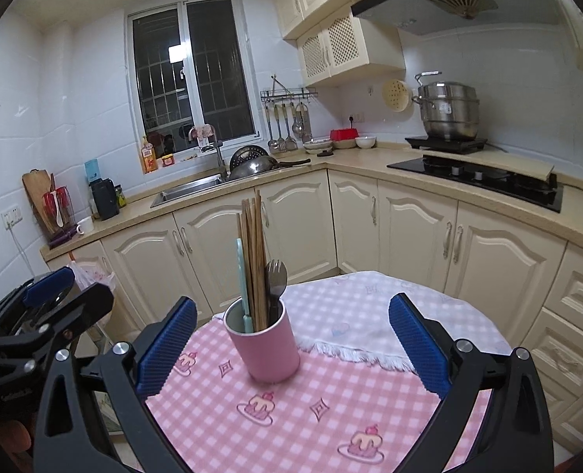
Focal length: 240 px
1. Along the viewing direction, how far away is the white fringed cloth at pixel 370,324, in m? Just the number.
0.36
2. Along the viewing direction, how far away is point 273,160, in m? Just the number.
1.34
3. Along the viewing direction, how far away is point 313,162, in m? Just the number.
1.31
